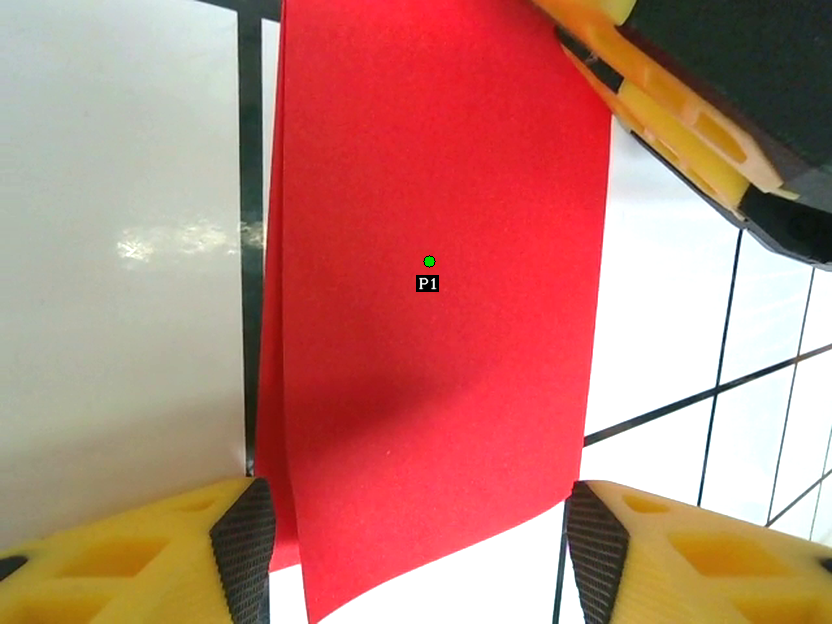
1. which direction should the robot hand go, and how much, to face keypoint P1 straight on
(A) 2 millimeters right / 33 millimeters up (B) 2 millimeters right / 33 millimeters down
(A)
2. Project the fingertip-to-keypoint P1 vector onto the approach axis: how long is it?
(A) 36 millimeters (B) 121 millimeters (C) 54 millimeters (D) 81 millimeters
(A)
